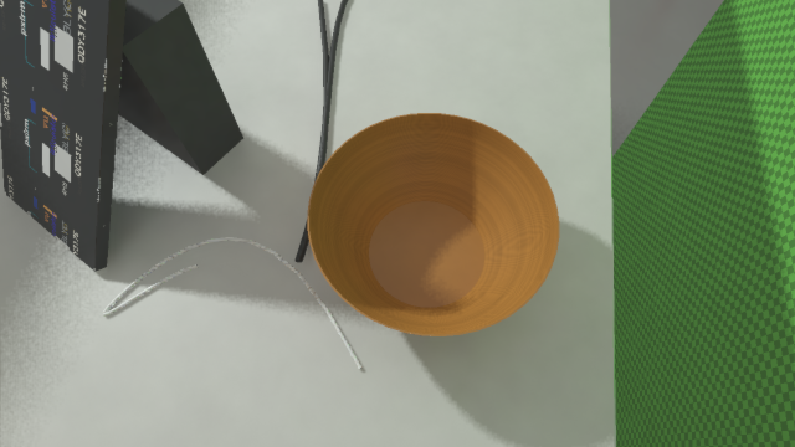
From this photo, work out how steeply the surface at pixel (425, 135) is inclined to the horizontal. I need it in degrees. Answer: approx. 66 deg
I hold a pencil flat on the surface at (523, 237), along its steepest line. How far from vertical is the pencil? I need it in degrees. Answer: approx. 30 deg
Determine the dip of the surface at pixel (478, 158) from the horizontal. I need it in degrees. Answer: approx. 62 deg
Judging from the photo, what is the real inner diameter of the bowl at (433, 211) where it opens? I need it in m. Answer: approx. 0.19 metres
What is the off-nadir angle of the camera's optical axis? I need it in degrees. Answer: approx. 27 deg
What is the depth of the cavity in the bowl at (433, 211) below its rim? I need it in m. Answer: approx. 0.08 metres
